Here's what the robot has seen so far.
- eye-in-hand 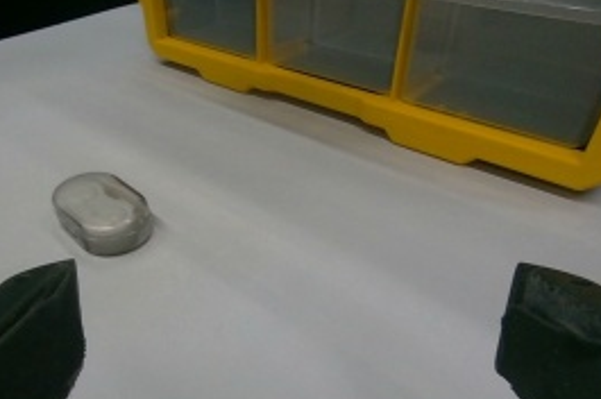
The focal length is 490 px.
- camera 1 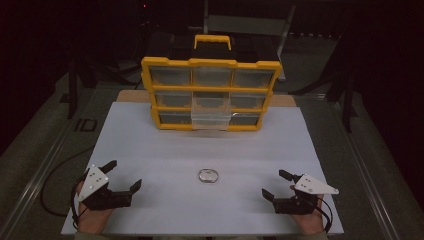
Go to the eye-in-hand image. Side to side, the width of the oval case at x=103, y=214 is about 43 millimetres.
